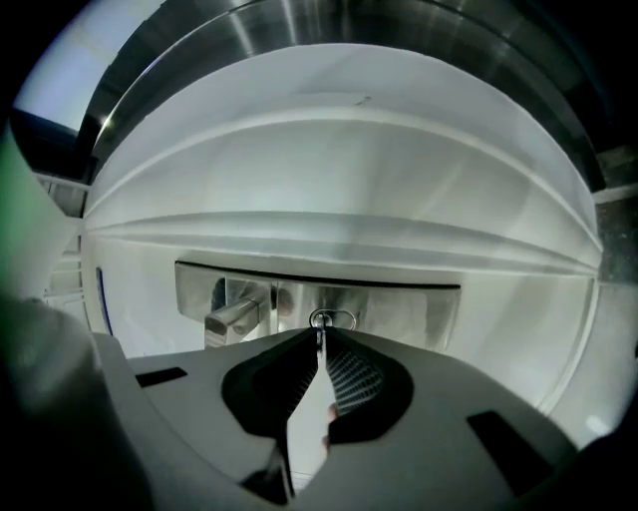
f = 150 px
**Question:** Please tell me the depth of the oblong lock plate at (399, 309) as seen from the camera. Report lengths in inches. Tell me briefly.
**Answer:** 4.7 inches, roughly.

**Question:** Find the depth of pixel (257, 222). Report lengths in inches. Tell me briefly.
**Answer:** I'd say 4.1 inches.

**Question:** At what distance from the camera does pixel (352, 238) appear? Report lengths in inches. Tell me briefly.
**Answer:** Pixel (352, 238) sits about 3.9 inches away.

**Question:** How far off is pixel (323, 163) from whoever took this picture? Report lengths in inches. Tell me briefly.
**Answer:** That's 3.4 inches.

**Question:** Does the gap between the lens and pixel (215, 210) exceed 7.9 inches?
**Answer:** No

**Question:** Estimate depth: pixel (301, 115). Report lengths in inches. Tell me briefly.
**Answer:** 3.1 inches or so.

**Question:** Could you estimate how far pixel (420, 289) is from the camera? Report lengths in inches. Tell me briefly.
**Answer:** The depth is 4.6 inches.

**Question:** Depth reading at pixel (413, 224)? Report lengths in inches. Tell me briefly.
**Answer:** Its depth is about 3.5 inches.

